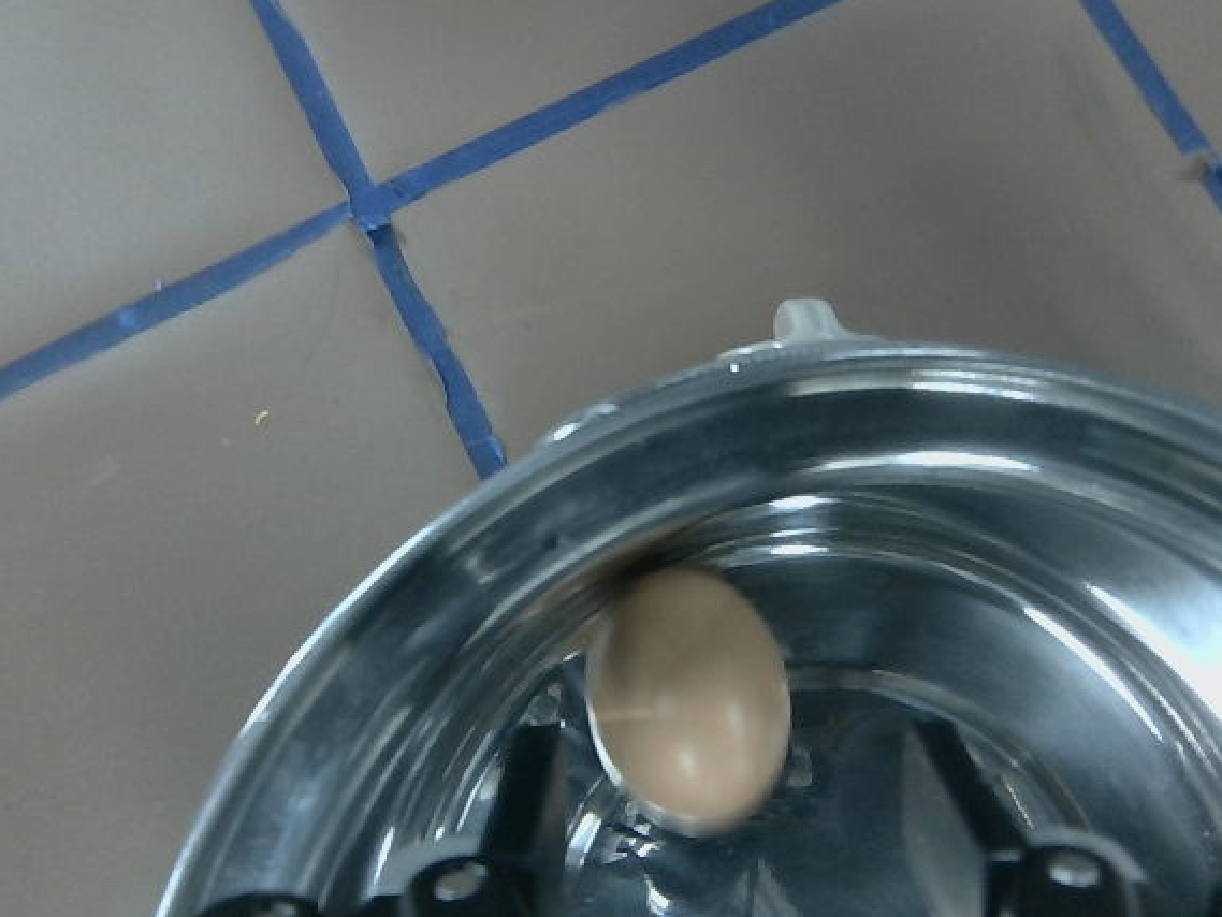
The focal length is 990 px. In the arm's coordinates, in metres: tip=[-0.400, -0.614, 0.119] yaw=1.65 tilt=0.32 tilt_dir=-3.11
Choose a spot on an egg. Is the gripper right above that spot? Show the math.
Egg: at (688, 701)
Going straight down, the gripper lands at: (714, 752)
Gap right in the picture ≈ -0.004 m
Gap up in the picture ≈ 0.009 m
Picture right, in the arm's axes = (cos(yaw), sin(yaw)) = (cos(1.65), sin(1.65)) = (-0.079, 0.997)
Picture up, in the arm's axes = (-sin(yaw), cos(yaw)) = (-0.997, -0.079)
Move = gap right * picture right + gap up * picture up = -0.004 * (-0.079, 0.997) + 0.009 * (-0.997, -0.079) = (-0.009, -0.005) m
New position = tip + move = (-0.400, -0.614) + (-0.009, -0.005) = (-0.409, -0.619) m
Length of the move = sqrt((-0.009)^2 + (-0.005)^2) = 0.010 m
Lined up (within 0.02 m)? 0.010 < 0.02, so yes
